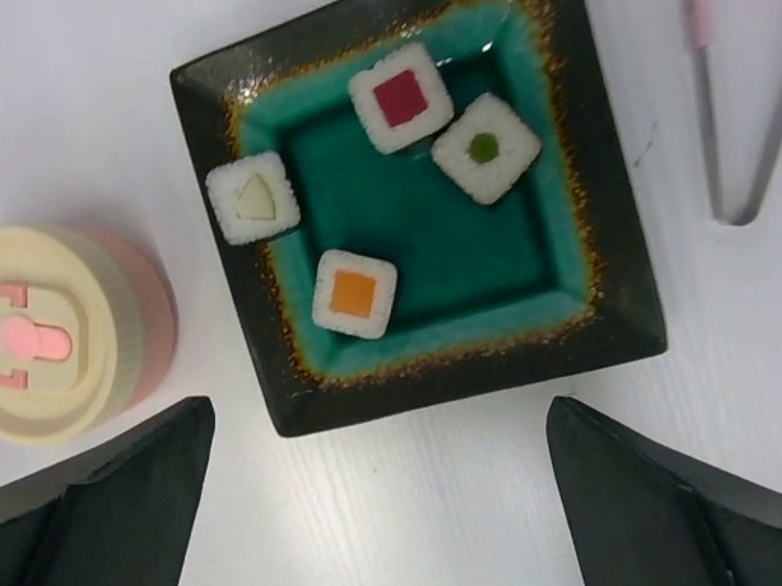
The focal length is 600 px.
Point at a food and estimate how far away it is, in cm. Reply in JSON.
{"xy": [488, 147], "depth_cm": 27.3}
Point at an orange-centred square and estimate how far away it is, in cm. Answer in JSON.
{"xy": [353, 291], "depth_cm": 29.7}
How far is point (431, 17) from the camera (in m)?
0.284
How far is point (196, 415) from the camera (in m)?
0.141
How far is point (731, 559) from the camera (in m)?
0.072
